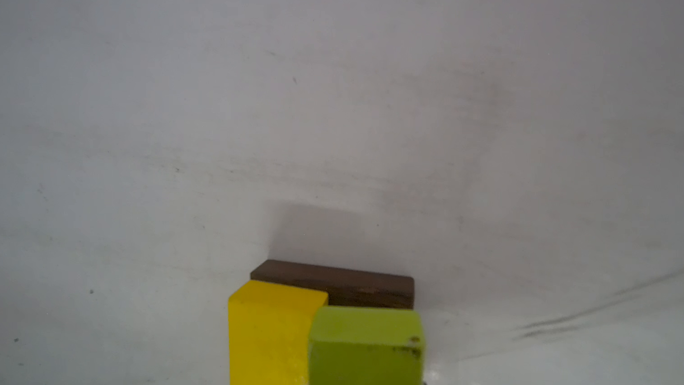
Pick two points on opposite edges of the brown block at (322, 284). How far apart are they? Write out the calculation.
Actual size: about 5.9 cm
Opposite edges: (250, 276), (414, 296)
Apparent size = sqrt((414 - 250)^2 + (296 - 276)^2) = 165 px
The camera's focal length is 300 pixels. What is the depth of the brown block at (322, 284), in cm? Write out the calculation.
Depth = focal length * actual size / apparent size = 300 * 5.9 / 165 = 10.7 cm
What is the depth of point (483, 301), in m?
0.113
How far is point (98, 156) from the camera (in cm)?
12.5
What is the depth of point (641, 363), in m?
0.109
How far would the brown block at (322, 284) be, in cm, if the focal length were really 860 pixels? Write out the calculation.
Depth = focal length * actual size / apparent size = 860 * 5.9 / 165 = 30.8 cm
